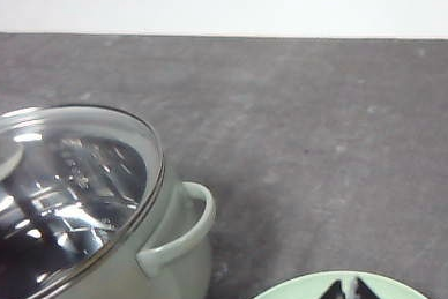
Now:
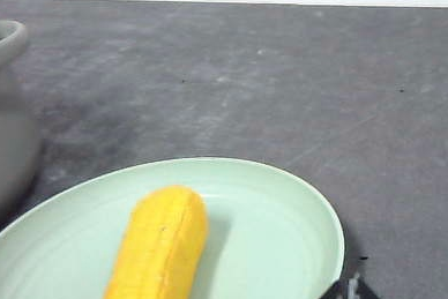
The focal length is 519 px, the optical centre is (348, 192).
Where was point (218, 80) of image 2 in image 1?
[337, 149]
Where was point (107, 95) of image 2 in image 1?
[244, 170]
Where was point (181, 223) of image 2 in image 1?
out of view
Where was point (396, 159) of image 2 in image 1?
out of view
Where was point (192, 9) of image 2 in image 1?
[299, 48]
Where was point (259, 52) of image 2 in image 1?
[369, 110]
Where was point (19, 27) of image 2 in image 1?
[208, 196]
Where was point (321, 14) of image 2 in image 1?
[423, 52]
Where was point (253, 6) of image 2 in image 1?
[356, 42]
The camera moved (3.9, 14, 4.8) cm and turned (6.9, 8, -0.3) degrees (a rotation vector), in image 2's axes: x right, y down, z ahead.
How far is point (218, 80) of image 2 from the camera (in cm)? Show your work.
Same point in image 1: (337, 149)
Lens distortion: small
Corrected for the turn = (337, 149) rotated by (-6.9, -8, 0.3) degrees = (264, 211)
Disparity in y = 211 - 80 = 131 px
Pixels from centre = 211 - 192 = 19 px
Depth = (focal length × move down - pixels from centre × move ahead) / disparity = (519 × 14 - 19 × 4.8) / 131 = (7266 - 91.2) / 131 = 7174.8 / 131 = 54.8 cm
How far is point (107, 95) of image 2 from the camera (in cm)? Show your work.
Same point in image 1: (244, 170)
Lens distortion: small
Corrected for the turn = (244, 170) rotated by (-6.9, -8, 0.3) degrees = (165, 232)
Disparity in y = 232 - 95 = 137 px
Pixels from centre = 232 - 192 = 40 px
Depth = (focal length × move down - pixels from centre × move ahead) / disparity = (519 × 14 - 40 × 4.8) / 137 = (7266 - 192) / 137 = 7074 / 137 = 51.6 cm
